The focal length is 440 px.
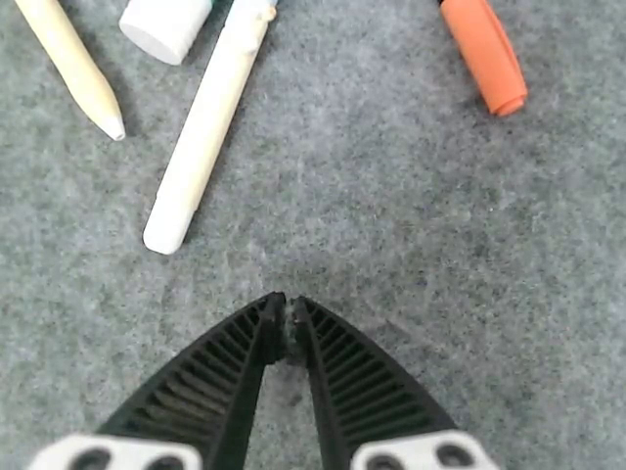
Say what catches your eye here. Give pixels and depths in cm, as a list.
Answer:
- orange marker (484, 54): 13.8 cm
- cream pen (204, 127): 13.4 cm

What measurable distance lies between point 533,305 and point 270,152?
97mm

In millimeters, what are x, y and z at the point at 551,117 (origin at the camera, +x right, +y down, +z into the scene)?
(76, -39, 147)

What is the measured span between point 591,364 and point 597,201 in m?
0.052

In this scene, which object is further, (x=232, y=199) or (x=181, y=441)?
(x=232, y=199)

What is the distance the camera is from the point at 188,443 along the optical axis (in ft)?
0.252

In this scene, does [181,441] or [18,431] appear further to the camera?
[18,431]

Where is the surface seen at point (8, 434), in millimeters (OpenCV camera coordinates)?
(-94, 59, 130)

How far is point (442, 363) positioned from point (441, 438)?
6.5cm

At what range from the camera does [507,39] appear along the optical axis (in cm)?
15.0

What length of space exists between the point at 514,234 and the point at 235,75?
102 millimetres

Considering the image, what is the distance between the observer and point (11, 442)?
0.130 meters

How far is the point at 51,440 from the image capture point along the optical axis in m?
0.131

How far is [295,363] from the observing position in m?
0.135

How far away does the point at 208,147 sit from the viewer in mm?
135

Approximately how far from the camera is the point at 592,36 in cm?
15.1

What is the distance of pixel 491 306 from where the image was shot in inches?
5.49

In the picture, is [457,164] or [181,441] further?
[457,164]
